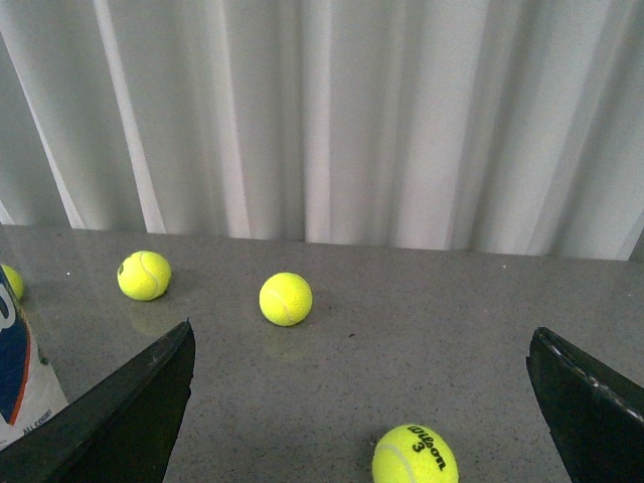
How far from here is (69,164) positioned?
0.69 m

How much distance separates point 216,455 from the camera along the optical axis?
36.9 cm

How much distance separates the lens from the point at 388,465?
30.4cm

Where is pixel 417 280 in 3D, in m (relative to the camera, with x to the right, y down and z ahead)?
(0.147, 0.053, 0.625)

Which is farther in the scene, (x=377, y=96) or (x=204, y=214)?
(x=204, y=214)

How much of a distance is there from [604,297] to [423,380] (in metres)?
0.35

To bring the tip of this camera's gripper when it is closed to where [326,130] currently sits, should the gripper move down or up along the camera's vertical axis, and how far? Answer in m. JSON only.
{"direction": "up", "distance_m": 0.197}

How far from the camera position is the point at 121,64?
0.57 meters

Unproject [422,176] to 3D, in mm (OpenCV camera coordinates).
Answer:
(161, -113, 649)

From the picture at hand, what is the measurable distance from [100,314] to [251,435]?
29.8cm

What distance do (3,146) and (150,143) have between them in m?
0.30

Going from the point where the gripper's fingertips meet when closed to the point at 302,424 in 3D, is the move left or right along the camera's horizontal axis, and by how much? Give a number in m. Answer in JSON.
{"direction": "left", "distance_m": 0.028}

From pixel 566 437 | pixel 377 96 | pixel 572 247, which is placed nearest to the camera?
pixel 566 437

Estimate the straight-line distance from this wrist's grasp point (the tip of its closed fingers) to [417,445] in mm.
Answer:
253

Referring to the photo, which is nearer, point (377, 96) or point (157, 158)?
point (377, 96)

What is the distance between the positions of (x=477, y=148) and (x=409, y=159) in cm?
11.2

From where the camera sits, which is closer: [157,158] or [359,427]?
[359,427]

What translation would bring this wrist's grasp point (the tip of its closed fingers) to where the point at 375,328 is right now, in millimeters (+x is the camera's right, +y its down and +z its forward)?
(62, 85, 425)

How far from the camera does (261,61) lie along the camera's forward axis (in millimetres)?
584

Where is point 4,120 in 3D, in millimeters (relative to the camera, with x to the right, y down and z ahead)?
(-547, -217, 683)

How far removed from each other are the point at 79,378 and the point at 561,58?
728 millimetres

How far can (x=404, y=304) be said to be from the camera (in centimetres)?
57.2

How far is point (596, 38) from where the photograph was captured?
0.51 meters

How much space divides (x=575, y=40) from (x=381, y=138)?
286mm

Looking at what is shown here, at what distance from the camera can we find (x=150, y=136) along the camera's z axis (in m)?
0.65

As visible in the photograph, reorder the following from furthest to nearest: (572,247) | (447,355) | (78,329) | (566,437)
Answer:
1. (572,247)
2. (78,329)
3. (447,355)
4. (566,437)

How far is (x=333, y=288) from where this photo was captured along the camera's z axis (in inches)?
23.73
